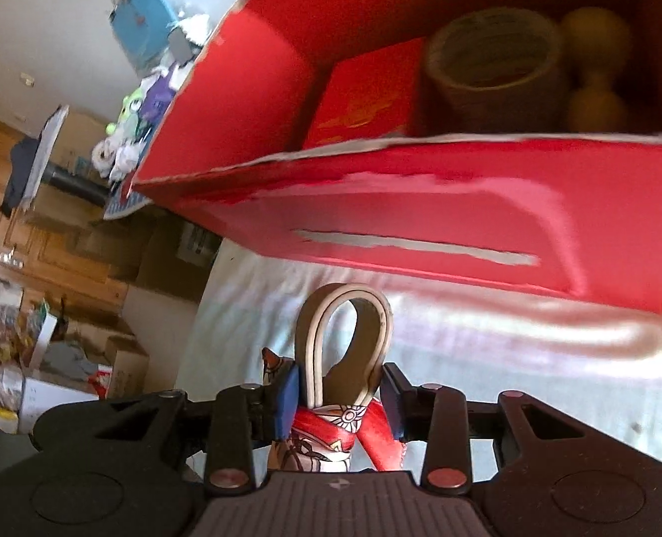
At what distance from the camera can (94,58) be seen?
870 mm

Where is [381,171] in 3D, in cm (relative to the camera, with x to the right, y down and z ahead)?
(1.4, -2.7, 10.1)

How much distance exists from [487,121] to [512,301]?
0.315 ft

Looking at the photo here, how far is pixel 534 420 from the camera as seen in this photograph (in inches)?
2.91

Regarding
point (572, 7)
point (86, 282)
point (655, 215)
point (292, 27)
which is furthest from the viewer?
point (86, 282)

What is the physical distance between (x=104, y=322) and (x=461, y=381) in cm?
246.2

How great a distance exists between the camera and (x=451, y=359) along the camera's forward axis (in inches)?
7.32

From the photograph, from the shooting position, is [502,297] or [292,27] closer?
[502,297]

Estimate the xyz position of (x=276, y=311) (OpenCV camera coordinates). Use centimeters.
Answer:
(-4.1, 3.2, 27.5)

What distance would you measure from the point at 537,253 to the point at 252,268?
236mm

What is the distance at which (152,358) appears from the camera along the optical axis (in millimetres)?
1747

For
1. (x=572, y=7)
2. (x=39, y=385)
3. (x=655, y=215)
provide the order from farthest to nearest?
1. (x=39, y=385)
2. (x=572, y=7)
3. (x=655, y=215)

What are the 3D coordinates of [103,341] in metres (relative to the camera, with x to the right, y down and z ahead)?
(-1.309, 0.410, 1.820)

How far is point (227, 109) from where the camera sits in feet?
0.853

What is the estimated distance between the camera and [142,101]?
31.03 inches

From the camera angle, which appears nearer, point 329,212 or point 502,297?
point 329,212

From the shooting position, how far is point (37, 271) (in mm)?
1809

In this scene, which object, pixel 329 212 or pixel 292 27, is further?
pixel 292 27

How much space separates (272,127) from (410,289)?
0.181 metres

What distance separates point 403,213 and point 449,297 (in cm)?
9.1

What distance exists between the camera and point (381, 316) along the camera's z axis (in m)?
0.133

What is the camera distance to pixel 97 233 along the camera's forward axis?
1.014 m

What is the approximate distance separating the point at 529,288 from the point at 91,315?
2.547 meters
